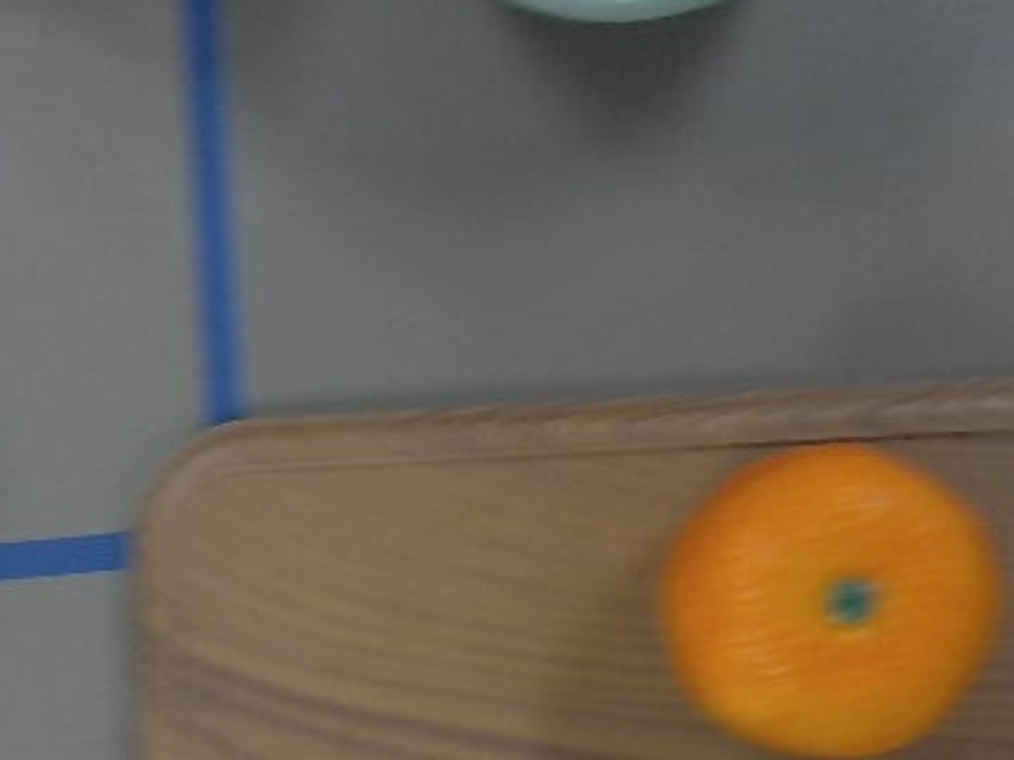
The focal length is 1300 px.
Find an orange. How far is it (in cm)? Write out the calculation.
Pixel: (834, 577)
Endpoints: (664, 599), (1001, 599)
Size in the image = 1001 - 664 = 337 px
Real size ≈ 6.8 cm
Depth = focal length · real size / size in the image = 1300 · 6.8 / 337 = 26.2 cm
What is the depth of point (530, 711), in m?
0.268
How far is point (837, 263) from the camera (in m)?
0.275
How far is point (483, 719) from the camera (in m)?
0.268
